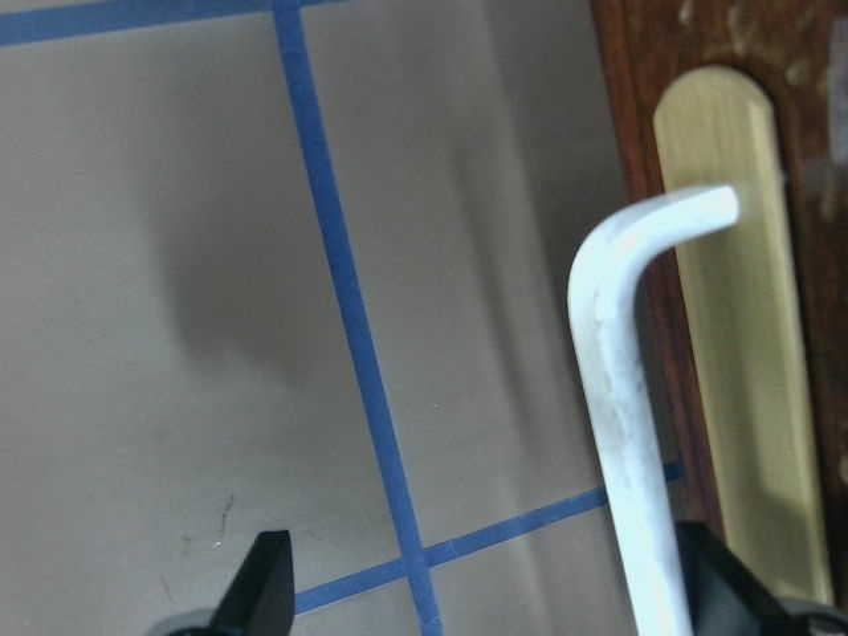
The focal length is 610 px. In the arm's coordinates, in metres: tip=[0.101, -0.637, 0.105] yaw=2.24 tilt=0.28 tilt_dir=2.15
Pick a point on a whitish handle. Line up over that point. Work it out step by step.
Whitish handle: pixel (624, 396)
Spot straight below the gripper: (387, 420)
Offset right in the picture ≈ 0.025 m
Offset up in the picture ≈ 0.044 m
Picture right, in the arm's axes = (cos(yaw), sin(yaw)) = (cos(2.24), sin(2.24)) = (-0.620, 0.784)
Picture up, in the arm's axes = (-sin(yaw), cos(yaw)) = (-0.784, -0.620)
Move = offset right × picture right + offset up × picture up = 0.025 × (-0.620, 0.784) + 0.044 × (-0.784, -0.620) = (-0.050, -0.008) m
Target = tip + move = (0.101, -0.637) + (-0.050, -0.008) = (0.051, -0.645) m
Length of the move = √((-0.050)² + (-0.008)²) = 0.051 m
Lined up to begin with (within 0.02 m)? 0.051 ≥ 0.02, so no
